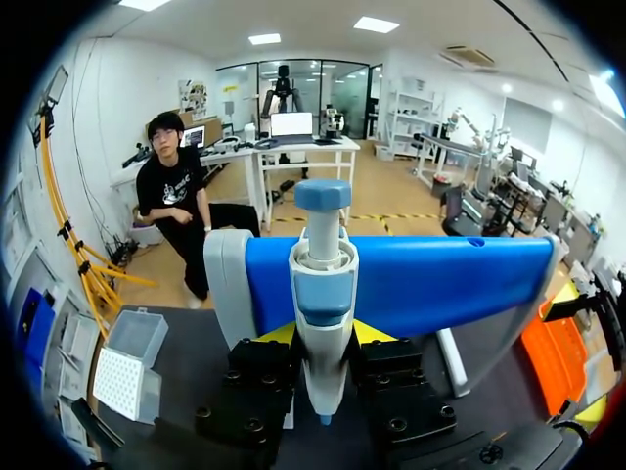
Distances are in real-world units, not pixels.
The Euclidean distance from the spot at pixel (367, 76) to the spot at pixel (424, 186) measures 12.2 ft.
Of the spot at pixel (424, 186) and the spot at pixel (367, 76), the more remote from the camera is the spot at pixel (367, 76).
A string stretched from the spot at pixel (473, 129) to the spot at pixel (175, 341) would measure 9.7 ft.
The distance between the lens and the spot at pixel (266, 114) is 7.7 ft.
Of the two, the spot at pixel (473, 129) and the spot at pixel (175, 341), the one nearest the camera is the spot at pixel (175, 341).
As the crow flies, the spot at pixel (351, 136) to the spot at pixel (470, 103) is 11.3 ft.
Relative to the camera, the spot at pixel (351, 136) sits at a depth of 16.8 ft.
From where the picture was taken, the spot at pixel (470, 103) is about 10.4 ft away.
